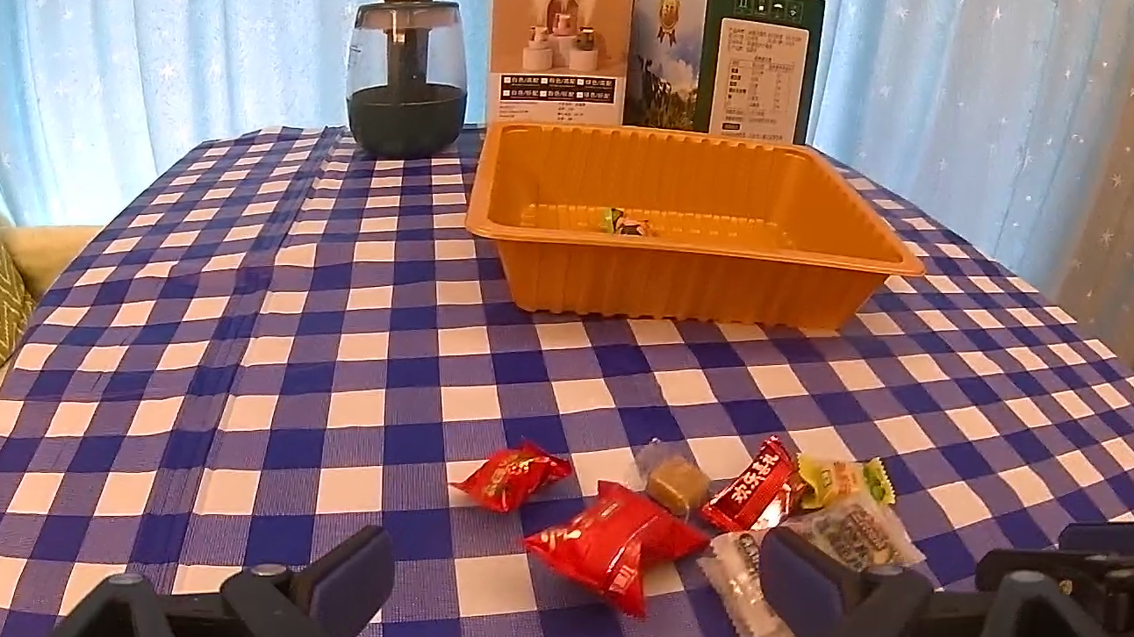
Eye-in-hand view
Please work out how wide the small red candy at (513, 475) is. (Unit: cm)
2.4cm
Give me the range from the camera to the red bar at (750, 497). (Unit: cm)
25.7cm
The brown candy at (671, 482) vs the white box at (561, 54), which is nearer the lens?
The brown candy
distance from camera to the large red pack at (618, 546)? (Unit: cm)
21.3cm
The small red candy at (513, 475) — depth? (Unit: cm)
25.1cm
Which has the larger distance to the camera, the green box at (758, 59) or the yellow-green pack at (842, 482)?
The green box
